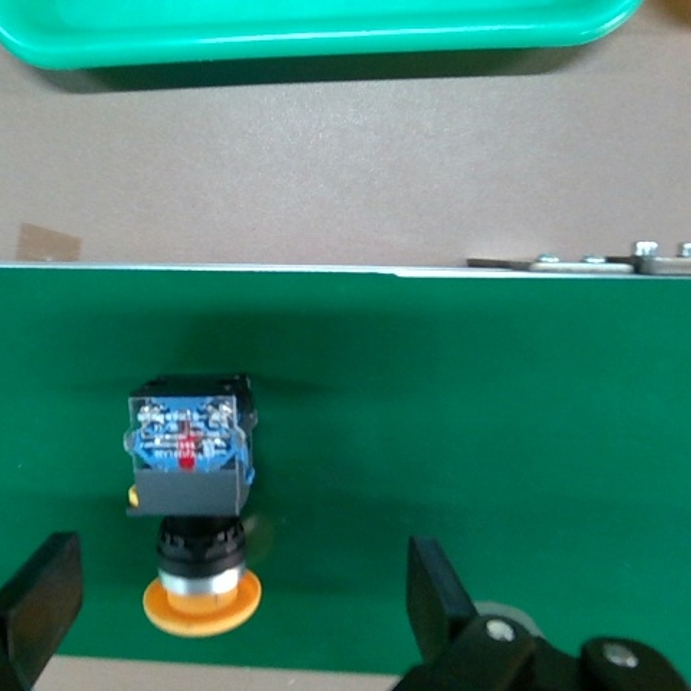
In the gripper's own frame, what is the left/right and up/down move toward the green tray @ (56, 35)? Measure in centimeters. Go 8.1 centimeters left and 17.8 centimeters up.
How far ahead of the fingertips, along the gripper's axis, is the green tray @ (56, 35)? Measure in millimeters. The green tray @ (56, 35): 80 millimeters.
